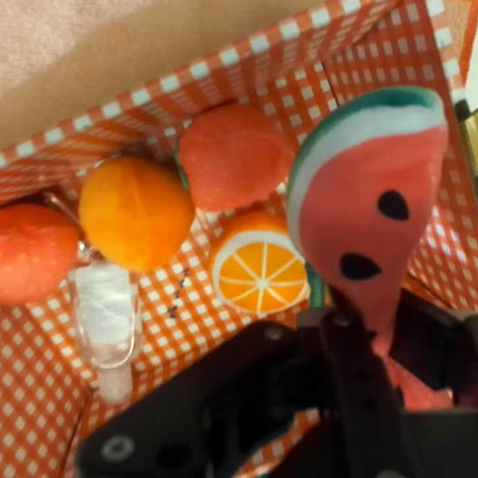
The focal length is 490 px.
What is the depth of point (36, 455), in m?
0.26
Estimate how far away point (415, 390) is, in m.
0.13
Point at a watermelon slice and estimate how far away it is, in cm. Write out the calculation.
Pixel: (368, 200)
Edge pixels: (289, 185), (425, 229)
Size in the image = sqrt((425 - 289)^2 + (229 - 185)^2) = 143 px
True size: about 4.0 cm
Distance = focal length * true size / size in the image = 490 * 4.0 / 143 = 13.7 cm
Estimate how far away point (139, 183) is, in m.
0.23
